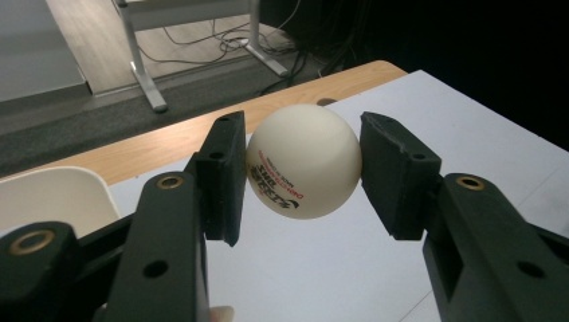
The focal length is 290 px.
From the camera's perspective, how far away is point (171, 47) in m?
2.101

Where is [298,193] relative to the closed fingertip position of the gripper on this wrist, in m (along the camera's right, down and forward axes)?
(0.000, 0.016, -0.006)

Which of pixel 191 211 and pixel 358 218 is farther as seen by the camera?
pixel 358 218

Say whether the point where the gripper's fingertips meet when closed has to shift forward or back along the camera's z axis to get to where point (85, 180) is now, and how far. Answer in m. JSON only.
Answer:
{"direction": "forward", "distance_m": 0.076}

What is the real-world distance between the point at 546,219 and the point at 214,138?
47.2 centimetres

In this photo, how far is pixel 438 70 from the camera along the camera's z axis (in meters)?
1.367

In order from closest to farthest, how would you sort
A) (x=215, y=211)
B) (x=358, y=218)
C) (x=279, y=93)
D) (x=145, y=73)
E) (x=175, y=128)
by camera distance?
(x=215, y=211)
(x=358, y=218)
(x=175, y=128)
(x=279, y=93)
(x=145, y=73)

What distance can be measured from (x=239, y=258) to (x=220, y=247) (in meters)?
0.024

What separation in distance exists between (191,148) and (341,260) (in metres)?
0.273

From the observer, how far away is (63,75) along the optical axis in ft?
4.931

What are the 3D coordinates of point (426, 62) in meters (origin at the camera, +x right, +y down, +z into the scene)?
(0.692, -0.483, 1.413)

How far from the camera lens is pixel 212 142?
9.1cm

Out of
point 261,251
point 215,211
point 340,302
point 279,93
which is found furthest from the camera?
point 279,93

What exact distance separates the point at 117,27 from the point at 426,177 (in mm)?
2750

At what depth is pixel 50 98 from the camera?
1.510 metres

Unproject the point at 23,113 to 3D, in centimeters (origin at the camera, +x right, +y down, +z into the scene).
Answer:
(-131.2, -24.1, 145.3)

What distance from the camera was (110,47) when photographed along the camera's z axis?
2.013m

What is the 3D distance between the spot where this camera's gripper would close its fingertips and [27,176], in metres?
0.176

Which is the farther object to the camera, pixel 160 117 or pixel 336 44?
pixel 336 44

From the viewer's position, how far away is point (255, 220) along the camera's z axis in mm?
336

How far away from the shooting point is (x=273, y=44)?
7.464ft

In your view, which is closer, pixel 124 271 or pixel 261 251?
pixel 124 271

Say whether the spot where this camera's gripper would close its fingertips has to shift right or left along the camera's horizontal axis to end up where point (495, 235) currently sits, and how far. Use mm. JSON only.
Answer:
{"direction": "right", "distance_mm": 39}

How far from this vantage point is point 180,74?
1.855 meters

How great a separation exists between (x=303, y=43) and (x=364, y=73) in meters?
1.636

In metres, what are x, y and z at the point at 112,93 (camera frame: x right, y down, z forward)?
(-0.979, -0.387, 1.644)

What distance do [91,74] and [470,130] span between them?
6.564ft
